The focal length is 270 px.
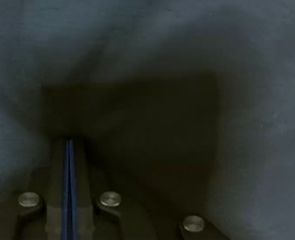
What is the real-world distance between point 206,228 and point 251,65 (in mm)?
71

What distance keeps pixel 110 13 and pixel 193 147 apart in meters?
0.069

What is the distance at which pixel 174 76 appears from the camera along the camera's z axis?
0.378 feet

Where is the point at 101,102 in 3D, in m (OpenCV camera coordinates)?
(-0.020, -0.008, 0.118)

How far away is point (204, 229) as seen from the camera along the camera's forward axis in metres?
0.080

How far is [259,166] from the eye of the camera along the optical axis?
120 mm

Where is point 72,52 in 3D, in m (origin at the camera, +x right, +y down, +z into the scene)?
(-0.033, -0.030, 0.113)

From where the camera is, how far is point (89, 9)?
0.110 metres

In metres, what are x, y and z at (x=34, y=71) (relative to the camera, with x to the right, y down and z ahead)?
(-0.051, -0.021, 0.113)

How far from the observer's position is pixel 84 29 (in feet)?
0.364

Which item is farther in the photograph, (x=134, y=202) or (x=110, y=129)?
(x=110, y=129)

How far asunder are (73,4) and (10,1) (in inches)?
1.23

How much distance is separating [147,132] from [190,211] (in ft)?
0.147

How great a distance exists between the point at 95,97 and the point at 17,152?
46mm

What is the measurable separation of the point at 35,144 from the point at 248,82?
10.1 cm

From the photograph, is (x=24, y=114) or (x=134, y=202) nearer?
(x=134, y=202)

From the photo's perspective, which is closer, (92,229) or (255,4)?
(92,229)

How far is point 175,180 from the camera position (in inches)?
4.78

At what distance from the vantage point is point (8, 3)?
0.345 ft

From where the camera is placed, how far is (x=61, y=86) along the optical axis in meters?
0.116

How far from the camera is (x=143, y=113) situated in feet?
0.388
